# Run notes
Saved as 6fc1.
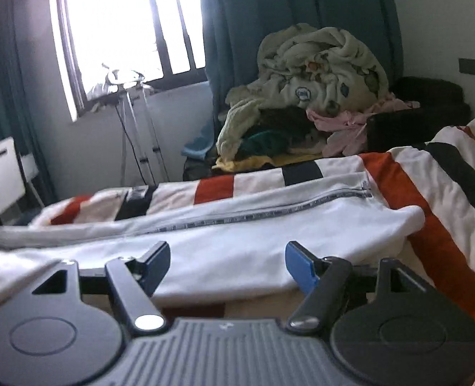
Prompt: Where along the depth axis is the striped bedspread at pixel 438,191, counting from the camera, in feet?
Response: 1.5

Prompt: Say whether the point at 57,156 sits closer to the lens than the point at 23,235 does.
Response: Nope.

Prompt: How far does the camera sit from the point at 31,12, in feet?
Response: 4.0

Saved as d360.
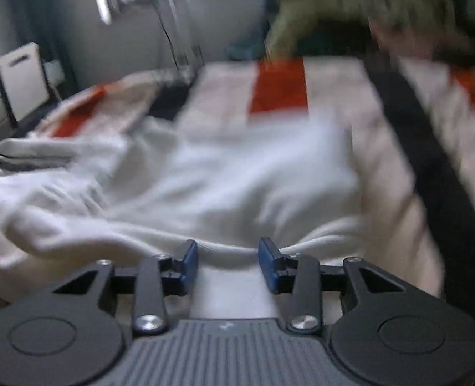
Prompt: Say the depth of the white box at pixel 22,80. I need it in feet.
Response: 3.1

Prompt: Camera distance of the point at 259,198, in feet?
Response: 0.6

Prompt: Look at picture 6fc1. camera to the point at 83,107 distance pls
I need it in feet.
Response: 5.6

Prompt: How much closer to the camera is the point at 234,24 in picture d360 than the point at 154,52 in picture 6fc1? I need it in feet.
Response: 1.0

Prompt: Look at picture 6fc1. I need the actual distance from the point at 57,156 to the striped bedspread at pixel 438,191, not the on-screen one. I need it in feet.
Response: 7.3

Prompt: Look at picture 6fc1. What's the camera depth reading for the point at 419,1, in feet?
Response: 3.4

